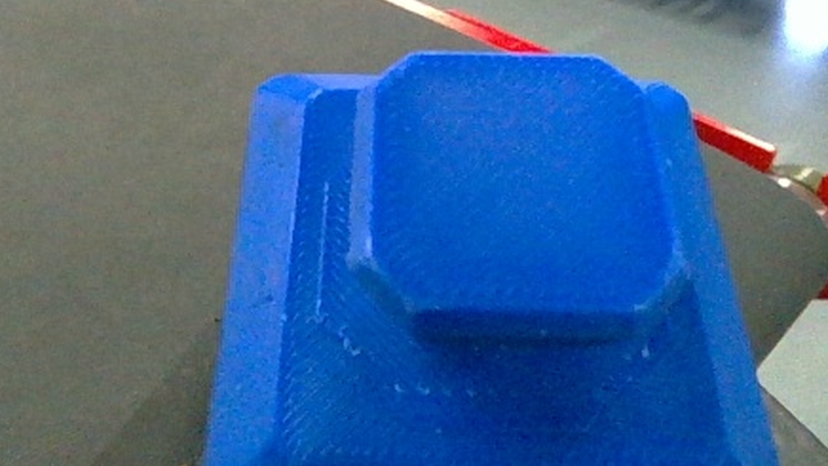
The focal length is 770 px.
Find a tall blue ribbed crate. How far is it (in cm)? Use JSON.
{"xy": [487, 364], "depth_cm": 6.3}
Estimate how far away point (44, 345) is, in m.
0.362
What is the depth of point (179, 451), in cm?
6.9
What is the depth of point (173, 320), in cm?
38.0
